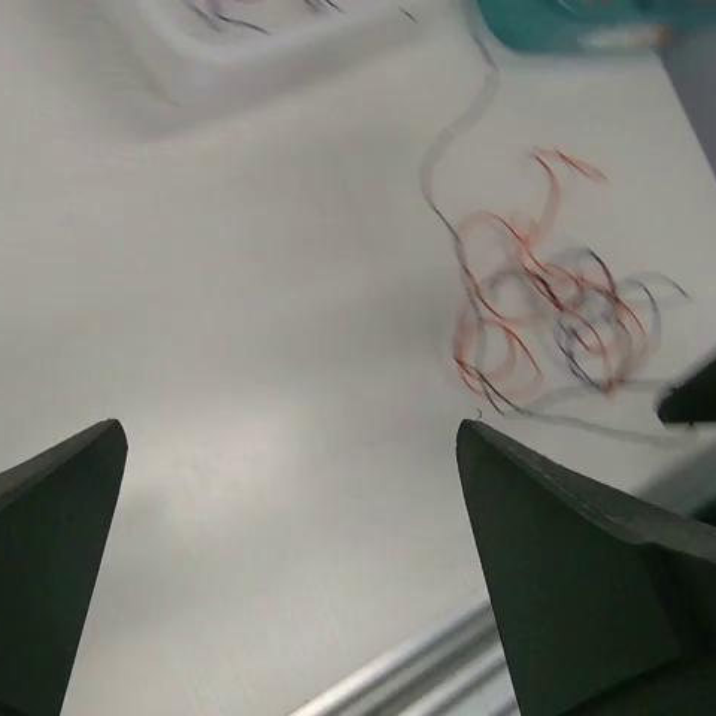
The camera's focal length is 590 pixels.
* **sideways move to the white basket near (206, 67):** Left by 5 centimeters.
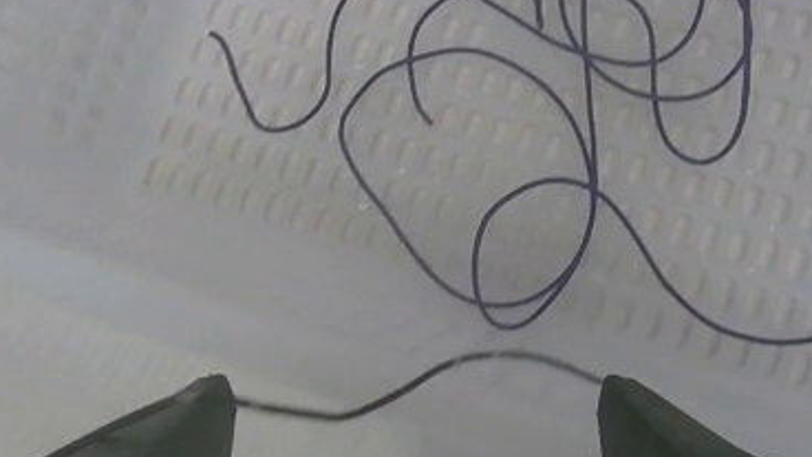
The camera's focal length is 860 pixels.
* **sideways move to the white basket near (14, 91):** Left by 12 centimeters.
